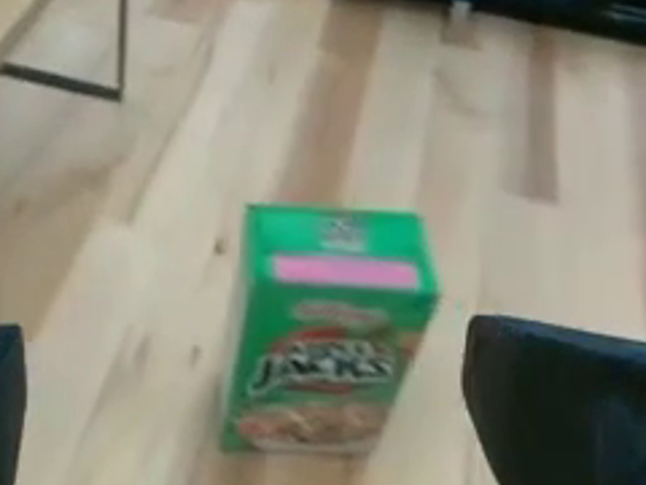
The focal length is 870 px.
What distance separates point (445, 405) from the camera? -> 45.5 cm
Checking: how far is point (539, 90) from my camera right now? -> 67.2 cm
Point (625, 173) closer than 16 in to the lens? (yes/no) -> no
